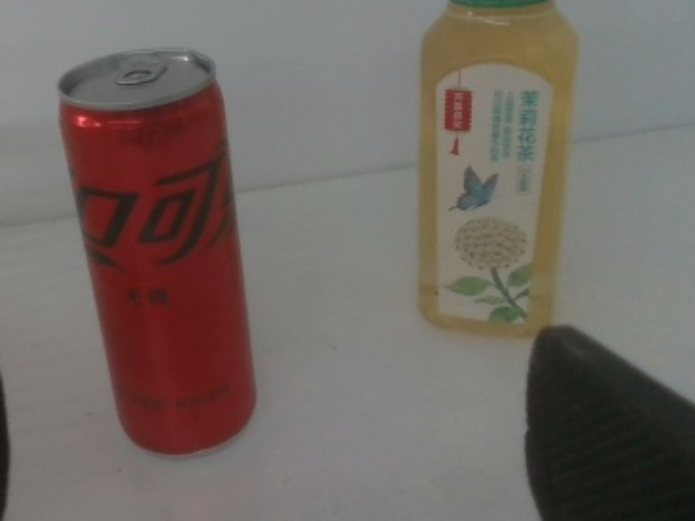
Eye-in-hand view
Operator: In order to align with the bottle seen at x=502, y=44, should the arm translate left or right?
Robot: right
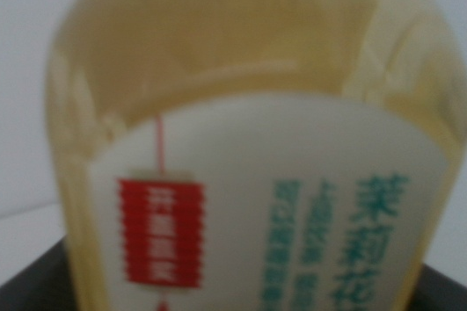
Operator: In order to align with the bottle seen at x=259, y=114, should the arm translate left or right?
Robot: right
